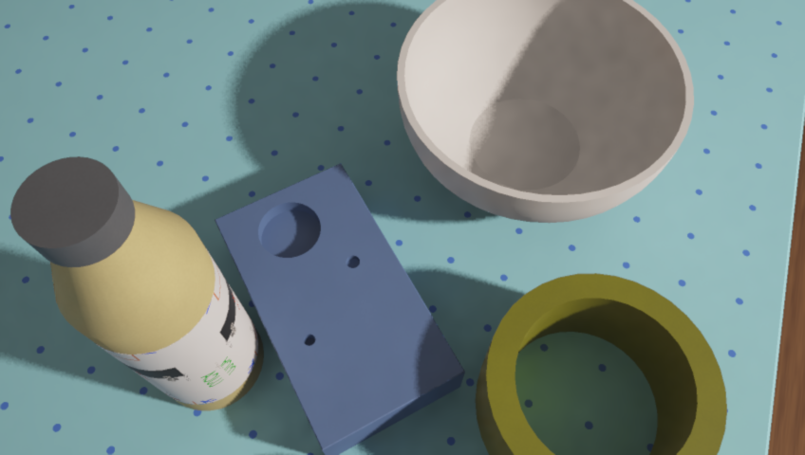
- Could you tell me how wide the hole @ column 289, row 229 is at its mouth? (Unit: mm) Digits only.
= 32
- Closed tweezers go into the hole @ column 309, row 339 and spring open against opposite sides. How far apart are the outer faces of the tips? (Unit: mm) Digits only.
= 6
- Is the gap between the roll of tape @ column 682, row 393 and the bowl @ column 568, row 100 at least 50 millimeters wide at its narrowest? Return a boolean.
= False
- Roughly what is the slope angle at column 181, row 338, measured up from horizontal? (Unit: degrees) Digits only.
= 89
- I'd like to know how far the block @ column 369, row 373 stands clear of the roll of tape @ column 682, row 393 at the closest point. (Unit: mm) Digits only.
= 8
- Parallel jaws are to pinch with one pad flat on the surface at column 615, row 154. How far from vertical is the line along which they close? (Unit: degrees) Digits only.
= 40
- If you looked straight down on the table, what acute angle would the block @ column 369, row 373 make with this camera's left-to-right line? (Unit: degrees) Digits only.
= 61
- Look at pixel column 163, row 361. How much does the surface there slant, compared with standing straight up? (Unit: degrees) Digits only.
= 0
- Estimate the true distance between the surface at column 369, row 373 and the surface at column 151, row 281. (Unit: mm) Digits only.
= 119
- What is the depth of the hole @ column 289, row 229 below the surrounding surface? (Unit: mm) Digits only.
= 9
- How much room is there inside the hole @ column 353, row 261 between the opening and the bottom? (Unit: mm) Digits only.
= 4
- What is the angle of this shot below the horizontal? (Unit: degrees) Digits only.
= 63
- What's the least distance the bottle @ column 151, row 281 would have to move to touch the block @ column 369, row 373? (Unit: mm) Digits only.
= 5
